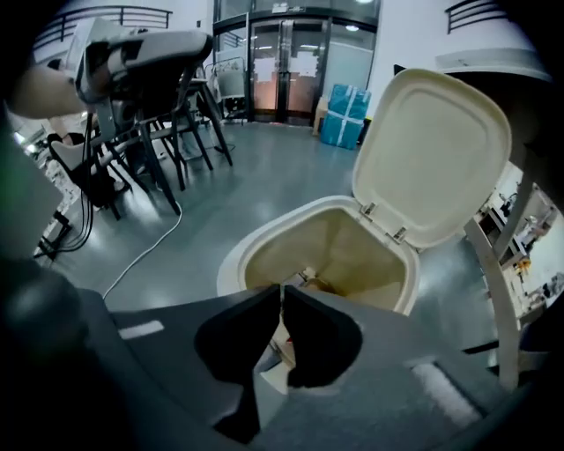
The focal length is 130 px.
- Report the depth value at pixel (296,102). Give it in inches. No need to be exact. Digits only.
= 92
- What's the range from the camera to pixel (253,184)? Give it in inches. No need to be exact. Digits only.
= 39
- Give the depth of pixel (283,153) relative to the camera. Give it in inches. No need to be exact. Digits only.
= 57
- Need depth of pixel (289,108) from the camera. Give it in inches. No need to be exact. Digits only.
= 98
- Estimate depth: pixel (171,124). Give it in inches. No need to be exact. Digits only.
= 25
- So how far away from us is pixel (174,208) in this picture? Give it in inches. No need to be exact. Digits only.
= 27
